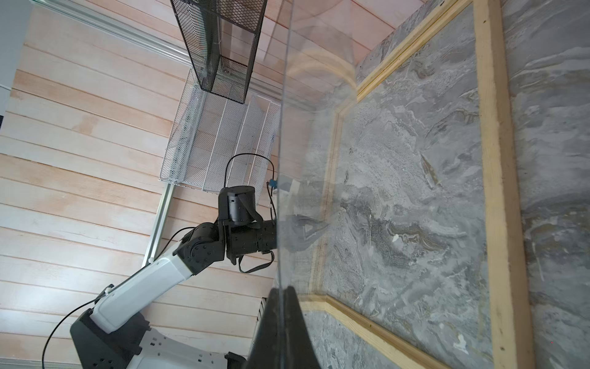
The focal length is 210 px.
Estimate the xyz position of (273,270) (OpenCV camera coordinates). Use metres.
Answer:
(-0.031, 0.335, 0.825)

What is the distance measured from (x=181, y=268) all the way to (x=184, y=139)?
1.343ft

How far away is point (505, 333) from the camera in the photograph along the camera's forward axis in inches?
6.49

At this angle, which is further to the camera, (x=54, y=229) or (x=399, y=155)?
(x=54, y=229)

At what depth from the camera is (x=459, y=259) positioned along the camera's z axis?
20.8 cm

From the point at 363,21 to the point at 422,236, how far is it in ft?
1.334

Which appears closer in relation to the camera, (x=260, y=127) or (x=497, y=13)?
(x=497, y=13)

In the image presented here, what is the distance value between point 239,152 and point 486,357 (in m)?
0.617

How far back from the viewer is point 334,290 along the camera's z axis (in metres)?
0.389

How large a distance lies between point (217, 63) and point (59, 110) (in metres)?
0.535

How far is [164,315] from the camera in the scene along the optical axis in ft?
2.414

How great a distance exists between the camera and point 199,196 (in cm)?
75.6

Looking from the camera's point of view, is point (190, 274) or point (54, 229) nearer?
point (190, 274)

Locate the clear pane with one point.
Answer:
[319, 128]

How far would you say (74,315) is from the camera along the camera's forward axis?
674 millimetres

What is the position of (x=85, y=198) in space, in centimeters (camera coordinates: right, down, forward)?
(-64.2, 5.3, 67.8)

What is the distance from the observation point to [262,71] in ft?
2.307

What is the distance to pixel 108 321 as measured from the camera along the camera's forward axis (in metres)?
0.375
